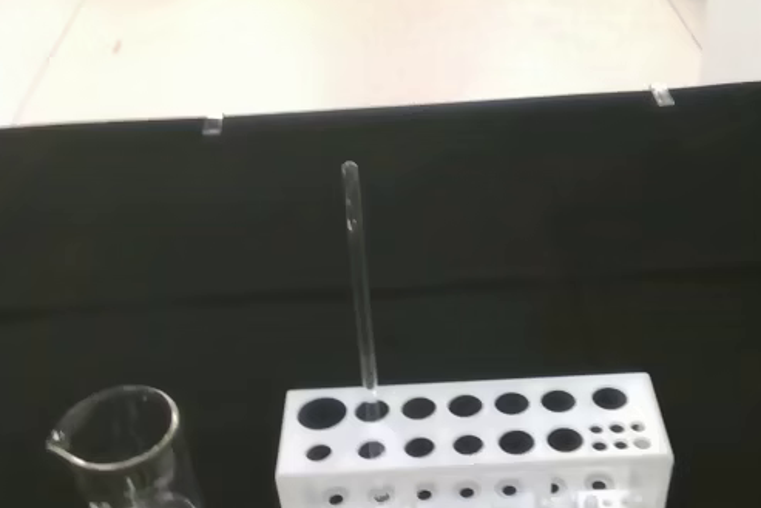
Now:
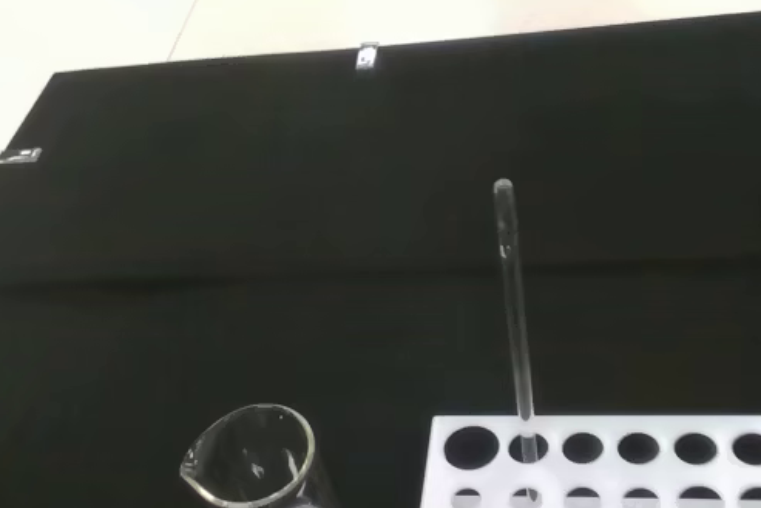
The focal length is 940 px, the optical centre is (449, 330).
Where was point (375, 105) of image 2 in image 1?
[223, 163]
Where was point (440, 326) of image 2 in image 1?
[289, 341]
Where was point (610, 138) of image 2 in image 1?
[436, 190]
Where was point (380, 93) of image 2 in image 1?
[227, 154]
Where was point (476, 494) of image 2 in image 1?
[327, 449]
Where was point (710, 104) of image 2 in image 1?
[520, 165]
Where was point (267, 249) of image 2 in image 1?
[121, 282]
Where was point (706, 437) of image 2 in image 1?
[520, 395]
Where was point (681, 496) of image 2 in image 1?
[501, 439]
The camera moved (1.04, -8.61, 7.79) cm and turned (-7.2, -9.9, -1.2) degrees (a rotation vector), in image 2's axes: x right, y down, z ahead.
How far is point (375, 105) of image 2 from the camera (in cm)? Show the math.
Match in image 1: (223, 163)
Lens distortion: small
Without the rotation = (223, 163) rotated by (7.2, 9.9, 1.2) degrees = (390, 40)
Shift in y = 40 - 105 = -65 px
Pixels from centre = 40 - 330 = -290 px
Depth = (focal length × move down - pixels from centre × move ahead) / shift = (940 × (-8.61) - (-290) × 7.79) / (-65) = (-8093.4 - (-2259.1)) / (-65) = -5834.3 / (-65) = 89.8 cm
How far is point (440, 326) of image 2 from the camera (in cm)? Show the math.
Match in image 1: (289, 341)
Lens distortion: small
Without the rotation = (289, 341) rotated by (7.2, 9.9, 1.2) degrees = (454, 221)
Shift in y = 221 - 326 = -105 px
Pixels from centre = 221 - 330 = -109 px
Depth = (focal length × move down - pixels from centre × move ahead) / shift = (940 × (-8.61) - (-109) × 7.79) / (-105) = (-8093.4 - (-849.11)) / (-105) = -7244.29 / (-105) = 69.0 cm
